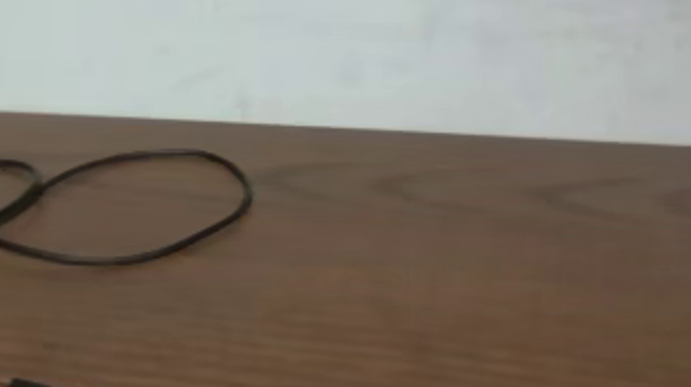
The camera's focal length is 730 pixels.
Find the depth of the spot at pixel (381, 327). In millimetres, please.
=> 391
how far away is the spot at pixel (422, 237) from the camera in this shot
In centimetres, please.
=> 47.7
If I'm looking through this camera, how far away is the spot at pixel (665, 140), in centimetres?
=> 63.6
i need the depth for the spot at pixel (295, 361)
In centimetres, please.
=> 36.0
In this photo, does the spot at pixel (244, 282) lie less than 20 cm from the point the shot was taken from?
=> No
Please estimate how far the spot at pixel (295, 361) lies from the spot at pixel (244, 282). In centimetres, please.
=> 7.3
